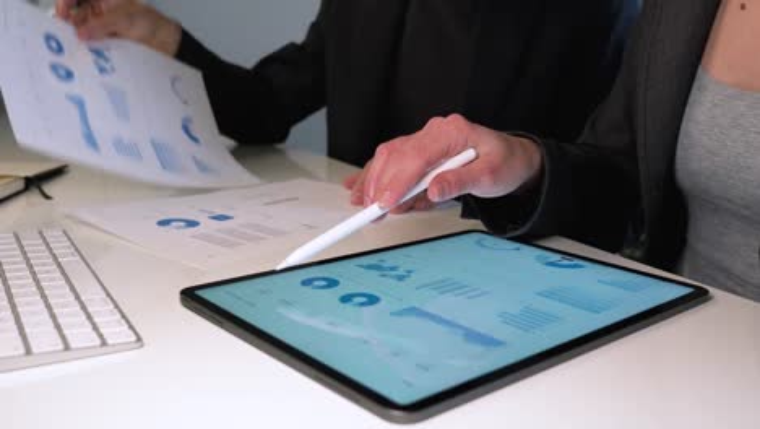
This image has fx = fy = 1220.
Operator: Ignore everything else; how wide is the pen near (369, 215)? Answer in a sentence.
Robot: I'd say 1.0 centimetres.
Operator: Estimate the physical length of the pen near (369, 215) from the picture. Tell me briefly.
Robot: Around 15.8 centimetres long.
